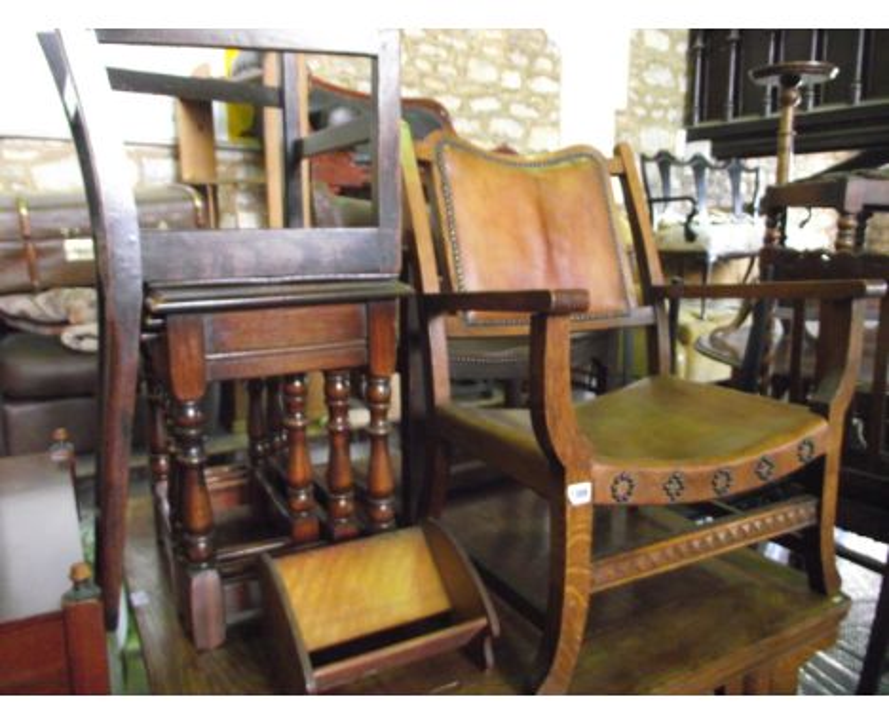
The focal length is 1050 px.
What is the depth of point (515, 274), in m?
1.816
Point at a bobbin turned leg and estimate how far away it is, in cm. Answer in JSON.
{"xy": [194, 487], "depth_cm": 143.0}
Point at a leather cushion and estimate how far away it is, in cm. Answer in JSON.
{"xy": [654, 441], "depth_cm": 145.9}
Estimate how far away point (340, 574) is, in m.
1.449
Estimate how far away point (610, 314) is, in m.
1.872
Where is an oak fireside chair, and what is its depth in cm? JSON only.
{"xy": [631, 430], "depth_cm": 151.4}
